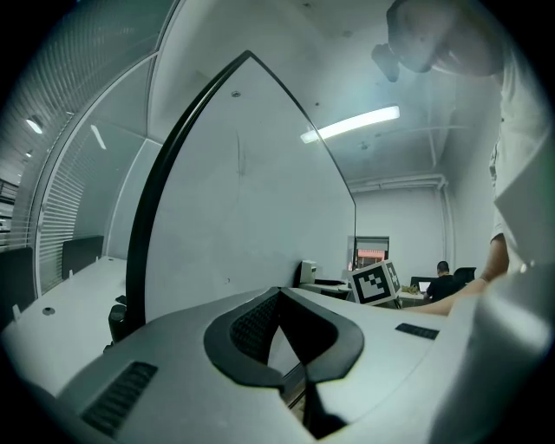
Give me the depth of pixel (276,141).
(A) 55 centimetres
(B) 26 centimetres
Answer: (B) 26 centimetres
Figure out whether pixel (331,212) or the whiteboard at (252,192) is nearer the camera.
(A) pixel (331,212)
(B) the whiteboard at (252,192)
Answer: (B) the whiteboard at (252,192)
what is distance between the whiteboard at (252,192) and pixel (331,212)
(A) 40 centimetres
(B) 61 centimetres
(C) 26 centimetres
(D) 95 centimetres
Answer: (A) 40 centimetres
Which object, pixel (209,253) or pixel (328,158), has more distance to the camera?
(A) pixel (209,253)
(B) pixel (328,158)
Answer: (B) pixel (328,158)
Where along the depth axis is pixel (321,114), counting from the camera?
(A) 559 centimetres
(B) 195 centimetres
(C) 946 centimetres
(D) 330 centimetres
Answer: (B) 195 centimetres
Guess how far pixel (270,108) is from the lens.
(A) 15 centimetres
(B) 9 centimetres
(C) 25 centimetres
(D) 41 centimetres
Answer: (C) 25 centimetres
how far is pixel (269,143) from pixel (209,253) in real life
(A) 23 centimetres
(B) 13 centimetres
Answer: (A) 23 centimetres
